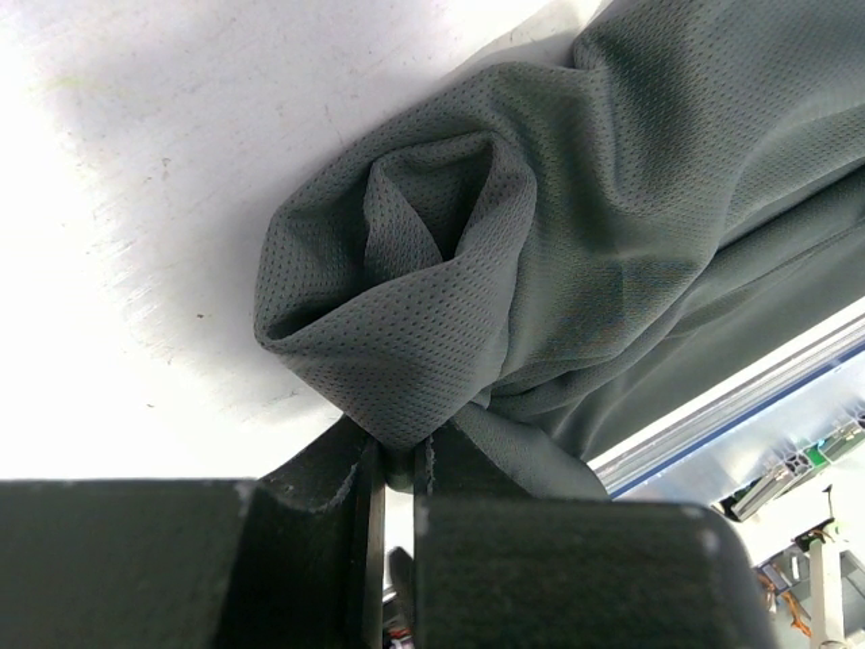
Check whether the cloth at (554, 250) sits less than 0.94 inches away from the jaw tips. No
